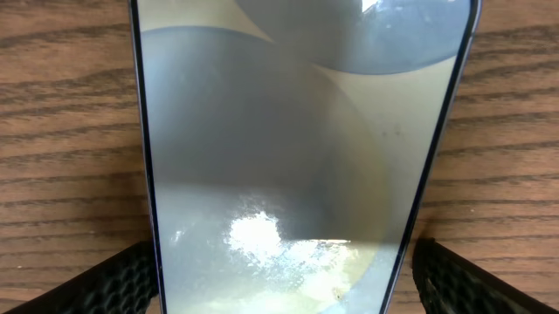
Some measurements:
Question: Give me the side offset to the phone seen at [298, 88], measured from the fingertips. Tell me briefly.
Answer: From here, 0.5 cm right.

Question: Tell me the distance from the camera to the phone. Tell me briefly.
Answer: 7.2 cm.

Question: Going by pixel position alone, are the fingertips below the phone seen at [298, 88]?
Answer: Yes.

